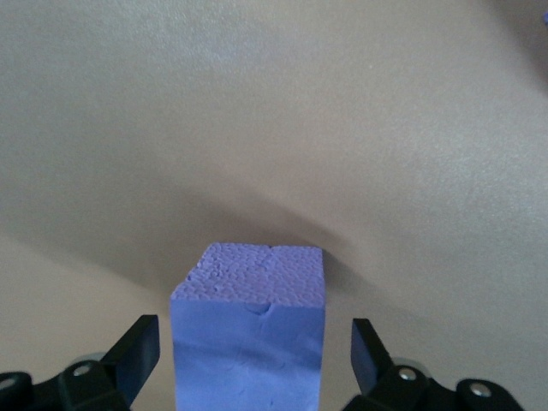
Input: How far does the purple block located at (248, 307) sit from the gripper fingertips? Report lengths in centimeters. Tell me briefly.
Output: The separation between the fingertips and the purple block located at (248, 307) measures 4.8 centimeters.
